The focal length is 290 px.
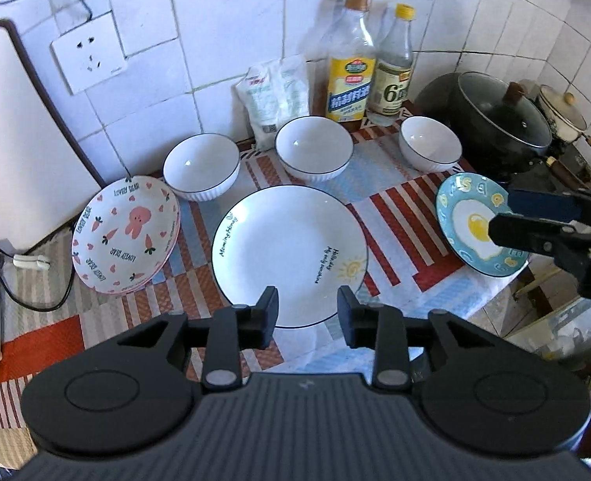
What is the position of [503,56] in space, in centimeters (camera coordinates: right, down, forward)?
(59.4, -51.7, 55.3)

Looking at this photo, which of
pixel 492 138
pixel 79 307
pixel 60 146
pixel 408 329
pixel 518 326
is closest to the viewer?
pixel 408 329

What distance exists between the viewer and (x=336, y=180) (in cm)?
46.4

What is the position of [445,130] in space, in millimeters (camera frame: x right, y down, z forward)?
(274, -199, 460)

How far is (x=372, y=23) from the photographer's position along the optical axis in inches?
15.17

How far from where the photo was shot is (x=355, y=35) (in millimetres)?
353

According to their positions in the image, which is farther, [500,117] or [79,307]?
[500,117]

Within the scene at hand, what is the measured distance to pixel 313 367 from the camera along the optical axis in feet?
1.09

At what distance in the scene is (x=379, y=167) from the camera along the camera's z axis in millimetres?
480

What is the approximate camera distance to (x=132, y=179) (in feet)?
1.38

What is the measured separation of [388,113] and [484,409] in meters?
0.55

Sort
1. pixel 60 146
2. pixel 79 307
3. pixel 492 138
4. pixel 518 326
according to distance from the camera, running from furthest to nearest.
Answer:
pixel 518 326, pixel 492 138, pixel 79 307, pixel 60 146

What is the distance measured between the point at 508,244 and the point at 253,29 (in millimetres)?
405

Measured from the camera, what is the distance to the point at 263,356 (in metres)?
0.34

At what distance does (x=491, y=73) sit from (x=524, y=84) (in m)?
0.30

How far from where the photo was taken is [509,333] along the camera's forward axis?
104.9cm

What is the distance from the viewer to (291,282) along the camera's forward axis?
37.4 cm

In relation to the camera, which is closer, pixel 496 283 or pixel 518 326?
pixel 496 283

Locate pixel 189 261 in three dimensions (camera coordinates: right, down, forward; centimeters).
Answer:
(-14.9, 3.0, 39.5)

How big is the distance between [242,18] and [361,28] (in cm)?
17.7

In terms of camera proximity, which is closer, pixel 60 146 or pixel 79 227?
pixel 60 146

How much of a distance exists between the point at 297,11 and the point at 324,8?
44mm

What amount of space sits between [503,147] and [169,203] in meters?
0.60
